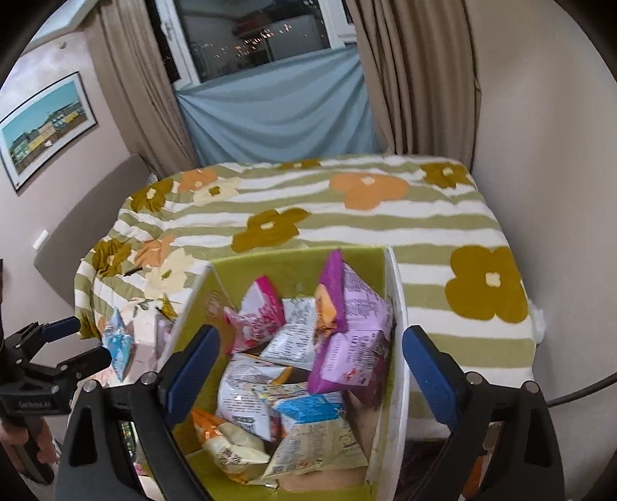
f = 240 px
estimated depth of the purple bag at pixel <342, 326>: 187 mm
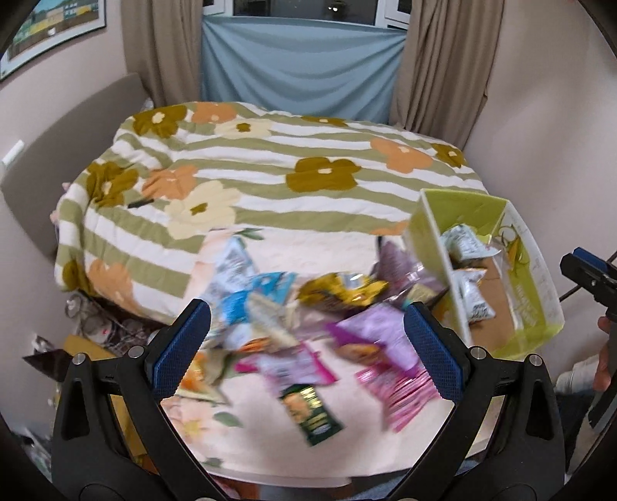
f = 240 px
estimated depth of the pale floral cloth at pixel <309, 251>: 433 mm
